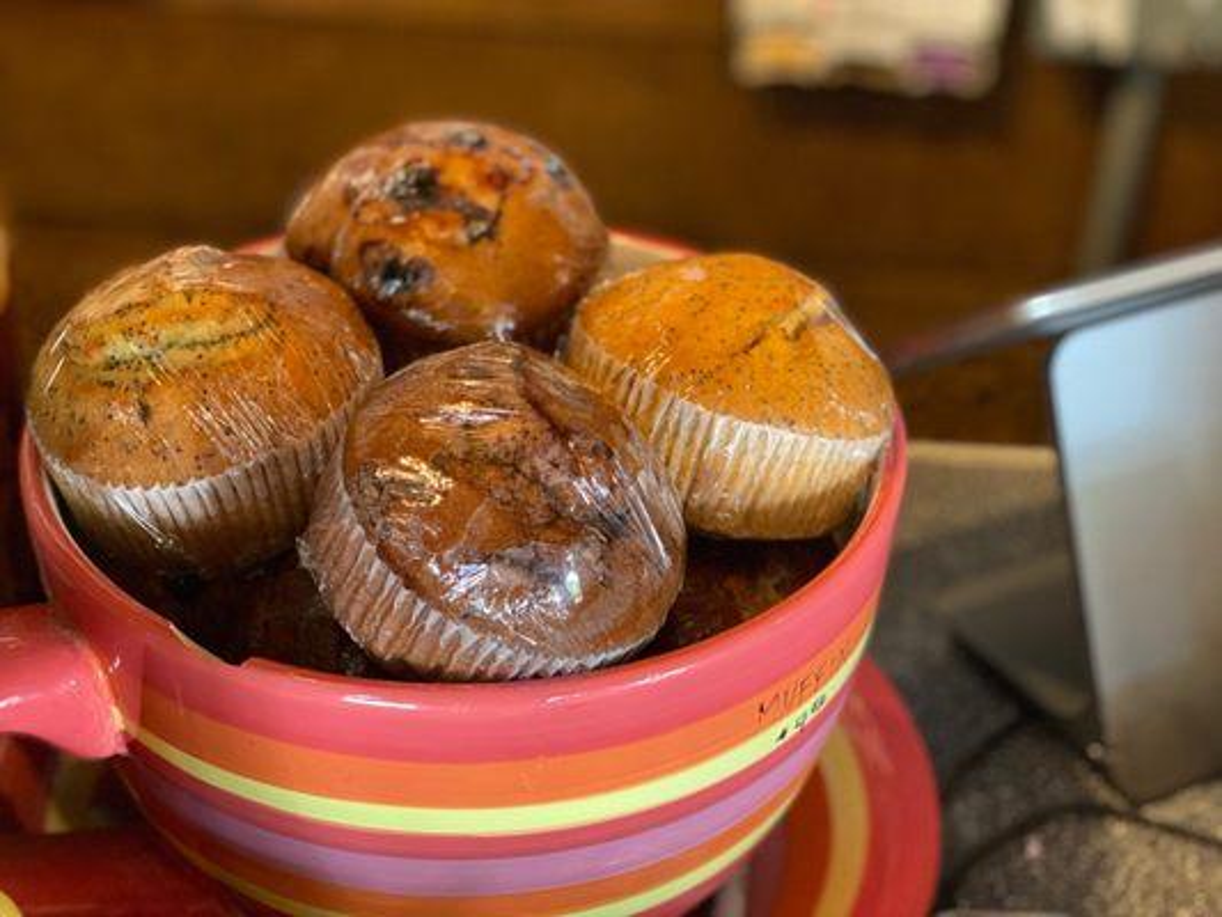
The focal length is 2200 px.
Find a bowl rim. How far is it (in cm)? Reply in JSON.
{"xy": [452, 693], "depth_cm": 49.2}
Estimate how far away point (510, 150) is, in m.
0.609
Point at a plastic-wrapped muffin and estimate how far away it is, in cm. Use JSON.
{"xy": [494, 521], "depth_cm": 50.9}
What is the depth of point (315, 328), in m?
0.551
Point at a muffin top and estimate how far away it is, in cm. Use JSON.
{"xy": [198, 365], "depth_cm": 53.7}
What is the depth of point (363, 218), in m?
0.592
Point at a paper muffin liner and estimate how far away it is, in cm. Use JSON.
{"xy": [404, 608], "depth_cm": 50.7}
